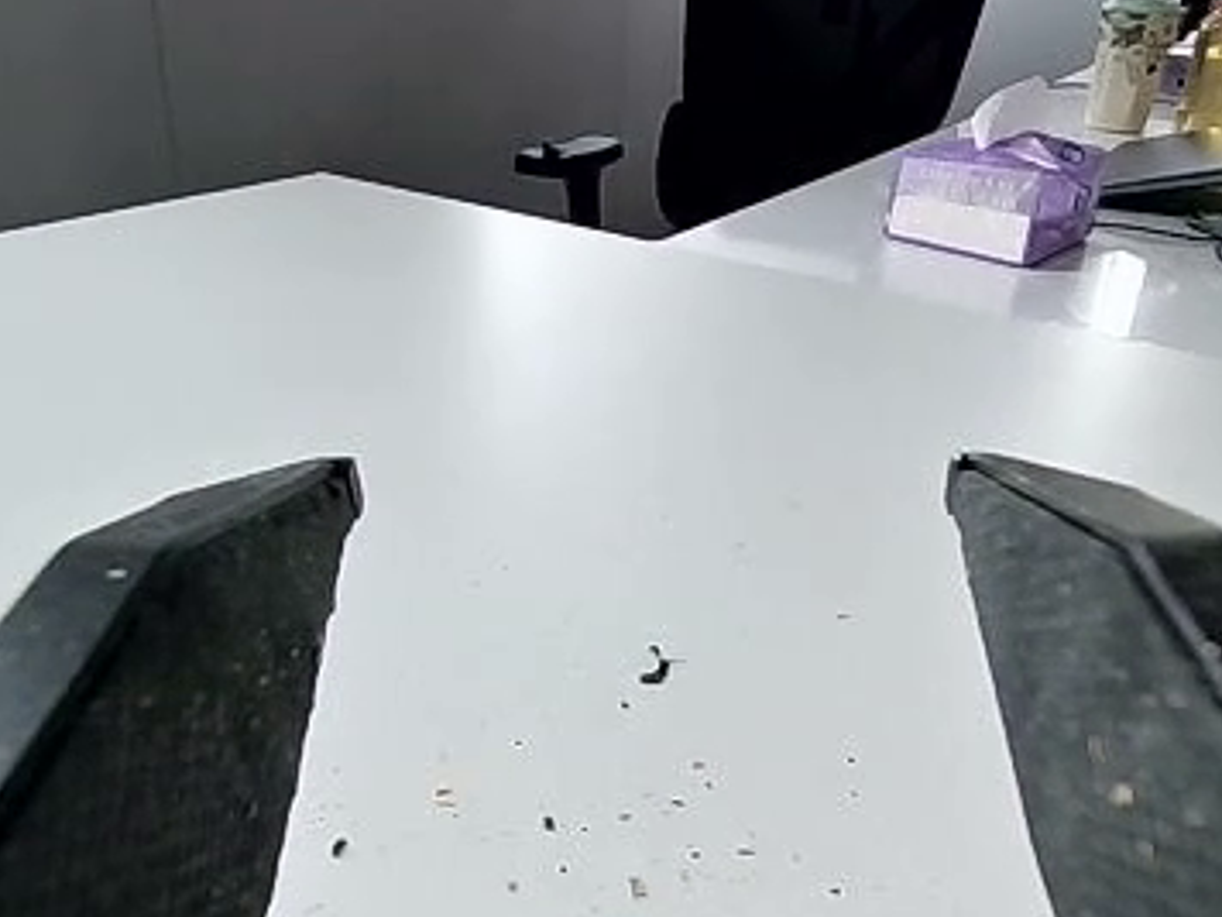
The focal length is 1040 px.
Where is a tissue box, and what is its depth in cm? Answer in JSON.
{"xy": [1014, 197], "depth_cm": 62.5}
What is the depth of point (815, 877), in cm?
20.3
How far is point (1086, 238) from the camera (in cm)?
69.6
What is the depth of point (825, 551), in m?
0.315
